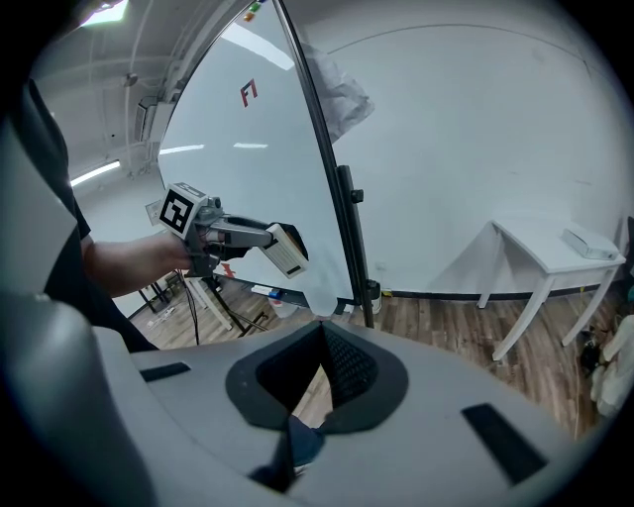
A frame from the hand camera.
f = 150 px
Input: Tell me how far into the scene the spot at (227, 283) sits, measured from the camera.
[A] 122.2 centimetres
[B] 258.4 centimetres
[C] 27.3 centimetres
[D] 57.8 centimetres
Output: B
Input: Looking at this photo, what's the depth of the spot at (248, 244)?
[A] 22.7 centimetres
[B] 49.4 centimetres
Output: A
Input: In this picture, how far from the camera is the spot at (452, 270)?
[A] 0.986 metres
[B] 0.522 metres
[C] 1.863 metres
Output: A
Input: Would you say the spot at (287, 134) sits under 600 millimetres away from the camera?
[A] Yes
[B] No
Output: A
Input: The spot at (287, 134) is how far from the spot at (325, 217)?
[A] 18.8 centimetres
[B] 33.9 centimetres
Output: A
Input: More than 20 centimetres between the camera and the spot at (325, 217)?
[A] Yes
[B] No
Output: A
